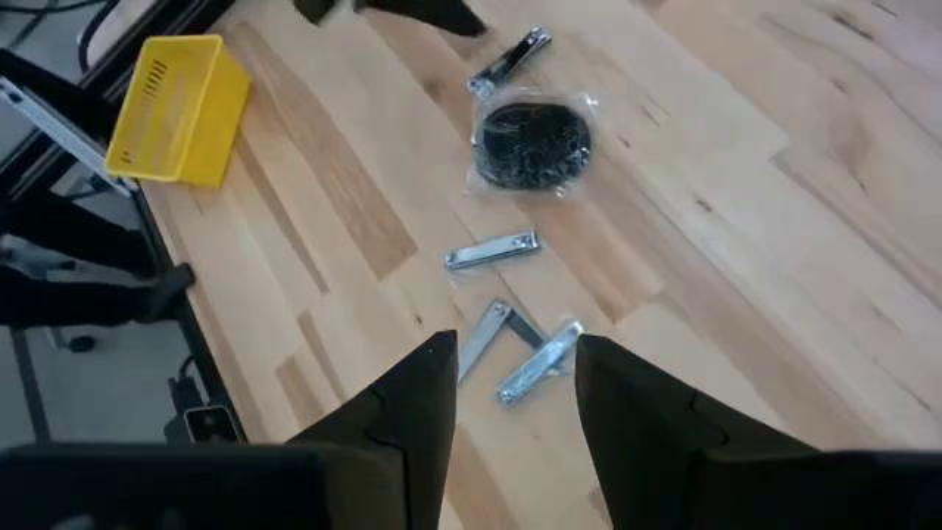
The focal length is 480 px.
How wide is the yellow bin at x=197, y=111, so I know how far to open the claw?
Side to side, the width of the yellow bin at x=197, y=111 is about 12.3 centimeters.
